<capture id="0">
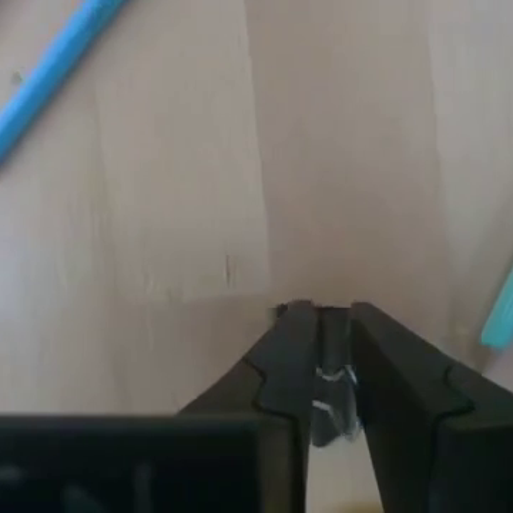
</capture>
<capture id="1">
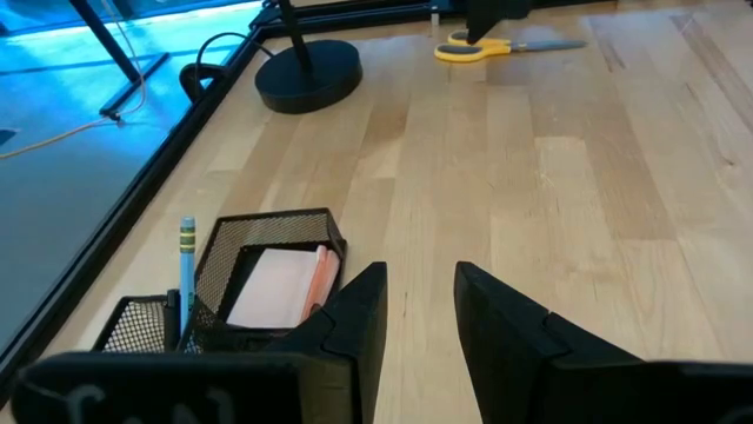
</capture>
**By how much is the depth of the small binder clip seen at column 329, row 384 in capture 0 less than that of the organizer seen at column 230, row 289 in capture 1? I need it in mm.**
218 mm.

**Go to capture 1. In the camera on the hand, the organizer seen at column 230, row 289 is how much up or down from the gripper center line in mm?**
Down by 121 mm.

